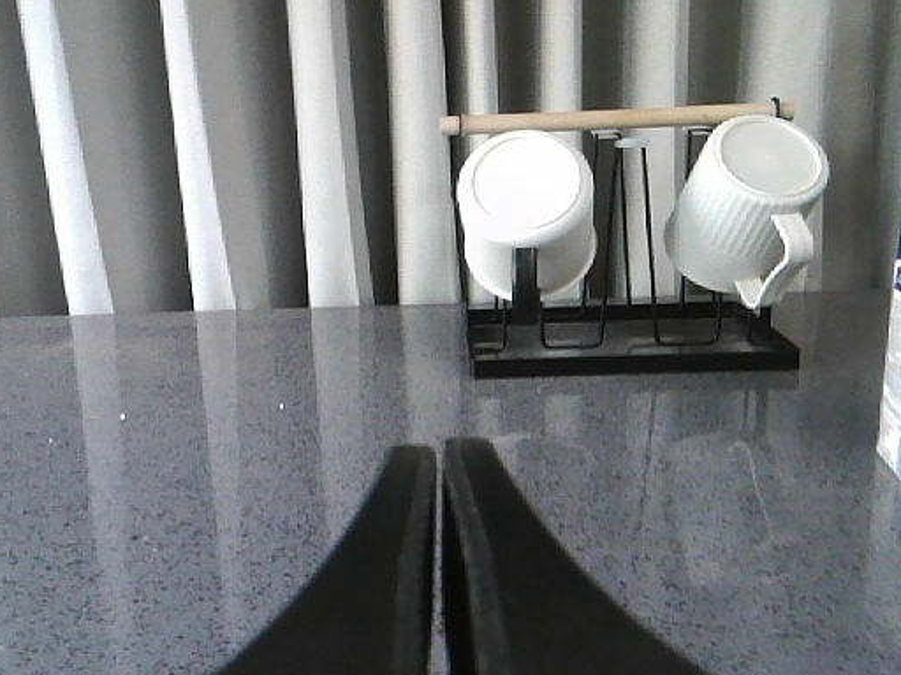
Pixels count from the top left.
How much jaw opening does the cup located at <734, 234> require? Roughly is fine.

0.09 m

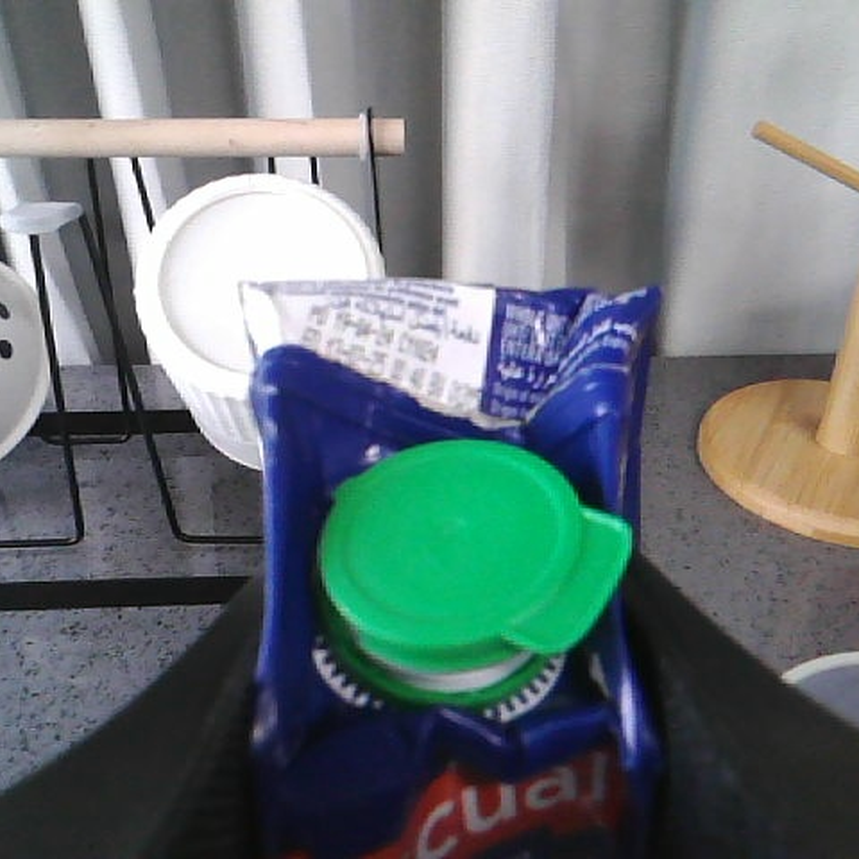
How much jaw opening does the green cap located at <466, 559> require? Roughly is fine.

0.03 m

